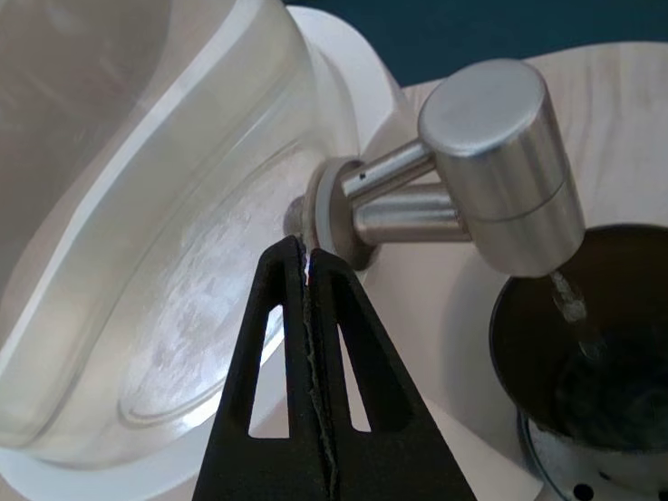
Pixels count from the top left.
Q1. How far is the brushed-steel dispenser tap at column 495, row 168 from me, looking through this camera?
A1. The brushed-steel dispenser tap at column 495, row 168 has a depth from the camera of 123 mm.

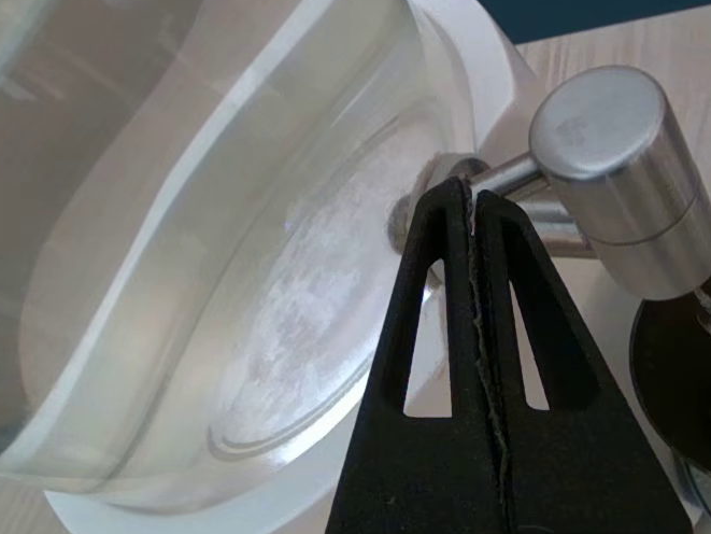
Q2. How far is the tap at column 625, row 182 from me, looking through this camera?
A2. The tap at column 625, row 182 has a depth from the camera of 115 mm.

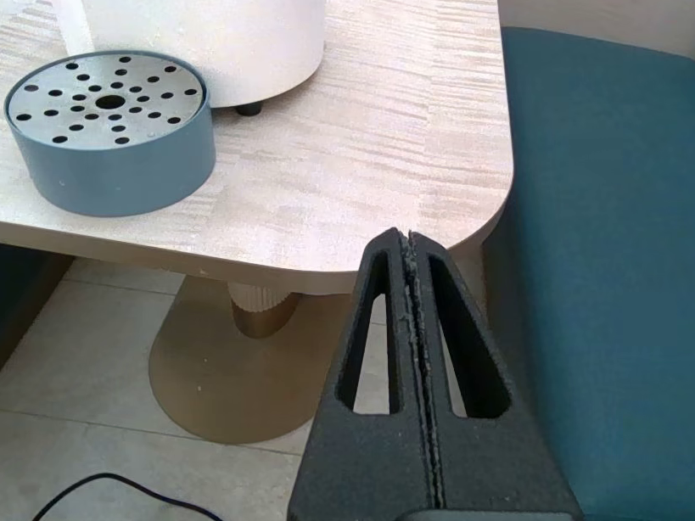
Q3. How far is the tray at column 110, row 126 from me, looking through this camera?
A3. The tray at column 110, row 126 has a depth from the camera of 310 mm.

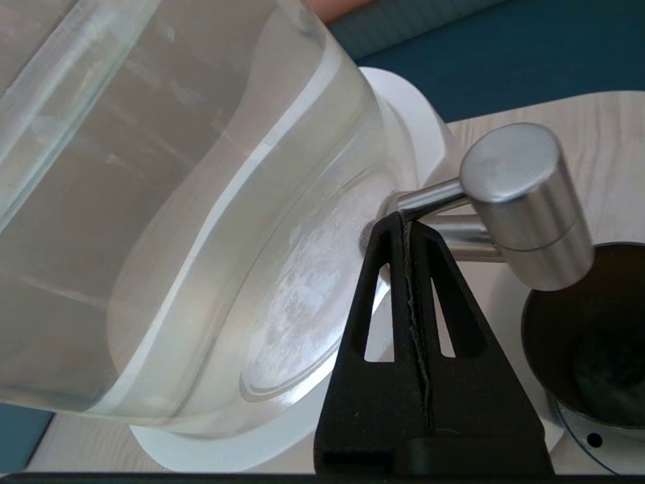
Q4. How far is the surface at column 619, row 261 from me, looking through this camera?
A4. The surface at column 619, row 261 has a depth from the camera of 189 mm.

